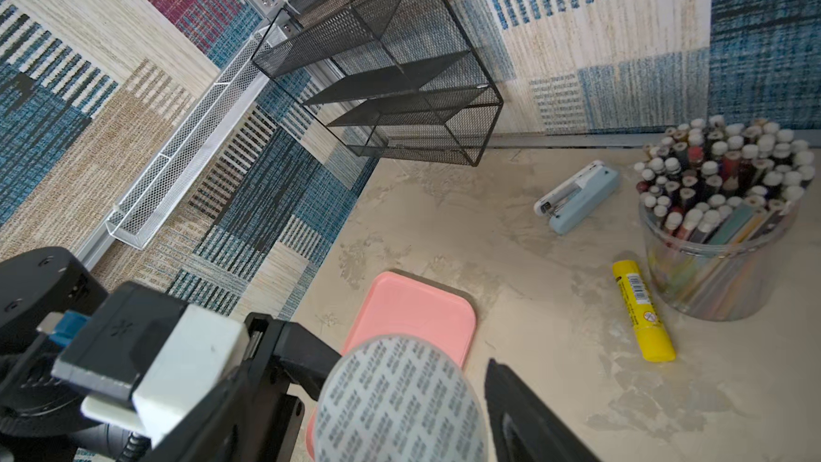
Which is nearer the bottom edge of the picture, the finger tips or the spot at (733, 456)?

The spot at (733, 456) is closer to the bottom edge than the finger tips.

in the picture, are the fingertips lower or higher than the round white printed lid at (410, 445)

The fingertips are higher in the picture.

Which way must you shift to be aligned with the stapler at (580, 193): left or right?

Right, I think.

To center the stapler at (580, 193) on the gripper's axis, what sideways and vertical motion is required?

To line the gripper up with the stapler at (580, 193) in its own frame, it should move 28.6 centimeters right and 8.5 centimeters down.

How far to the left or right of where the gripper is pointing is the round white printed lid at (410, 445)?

It comes to 1.2 centimeters right.

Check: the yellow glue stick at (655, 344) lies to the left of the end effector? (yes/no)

No

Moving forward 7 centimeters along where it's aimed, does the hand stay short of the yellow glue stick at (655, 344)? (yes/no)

Yes

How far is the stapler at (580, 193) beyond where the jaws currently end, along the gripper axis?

Around 33.1 centimeters forward.

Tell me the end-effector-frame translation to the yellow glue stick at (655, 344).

It's 28.5 centimeters right, 16.5 centimeters down and 16.4 centimeters forward.

